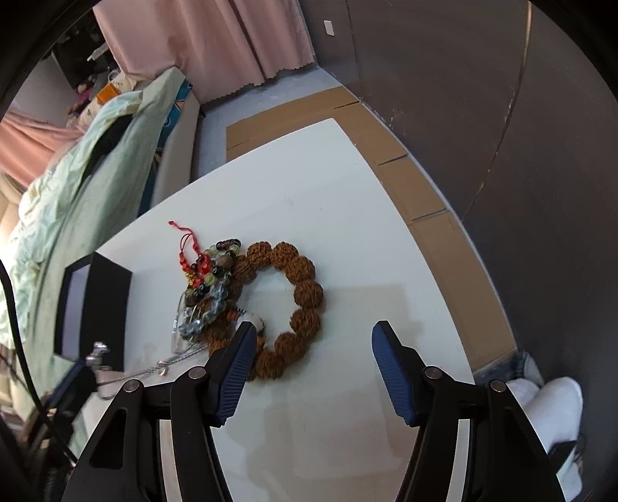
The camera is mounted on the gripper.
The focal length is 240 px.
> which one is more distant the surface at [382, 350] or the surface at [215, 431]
The surface at [215, 431].
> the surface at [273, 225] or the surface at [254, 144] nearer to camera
The surface at [273, 225].
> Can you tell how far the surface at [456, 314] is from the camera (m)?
0.514m.
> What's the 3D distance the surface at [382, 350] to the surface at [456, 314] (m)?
0.542m.
